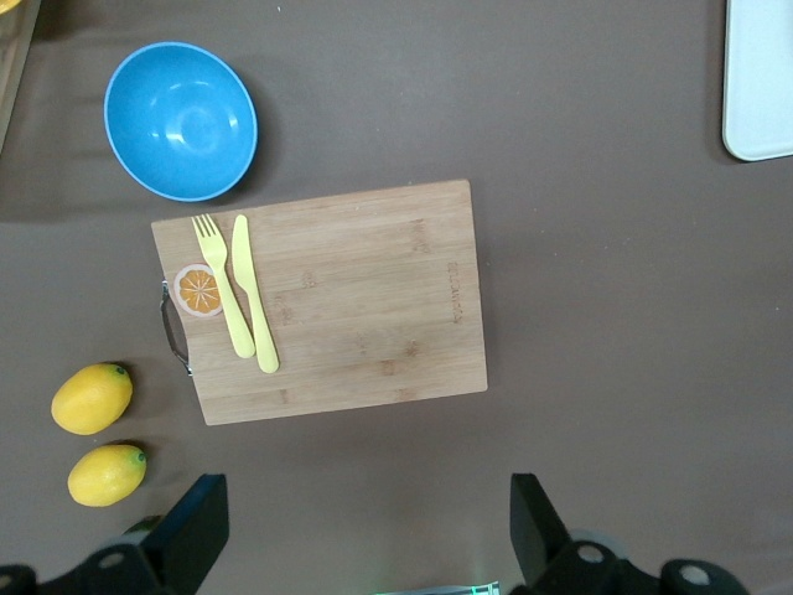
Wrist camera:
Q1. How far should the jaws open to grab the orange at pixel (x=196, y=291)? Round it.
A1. roughly 5 centimeters

